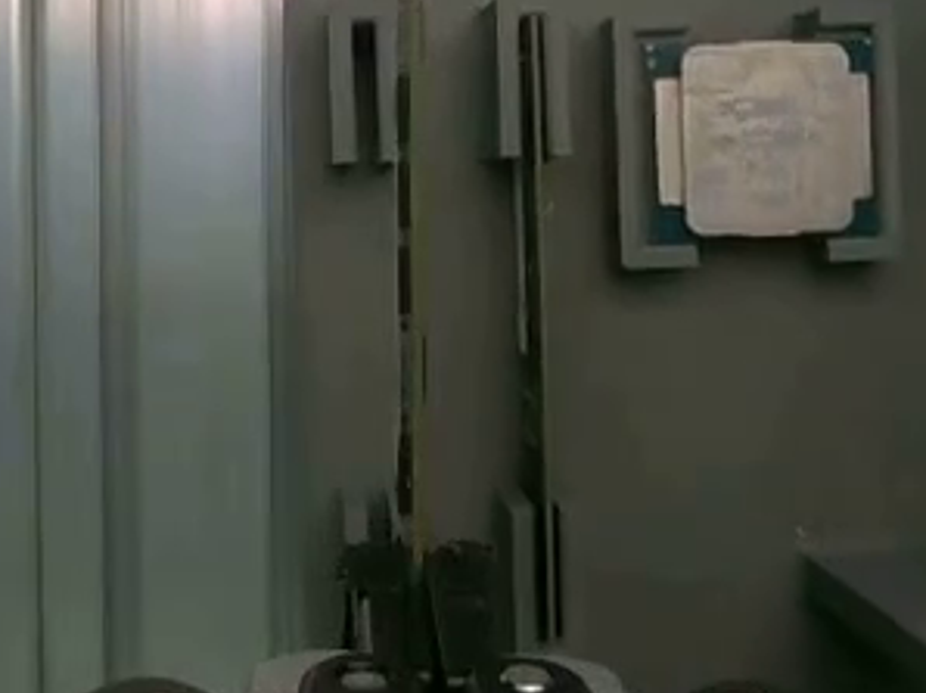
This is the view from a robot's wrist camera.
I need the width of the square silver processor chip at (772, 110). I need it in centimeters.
4.3 centimeters

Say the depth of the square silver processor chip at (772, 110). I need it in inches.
10.7 inches

